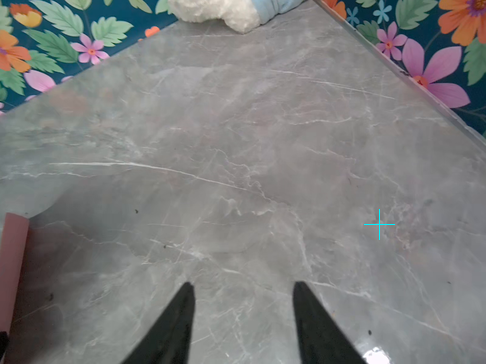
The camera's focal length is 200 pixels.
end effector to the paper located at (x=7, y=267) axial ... 0.11 m
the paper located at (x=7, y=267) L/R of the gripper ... left
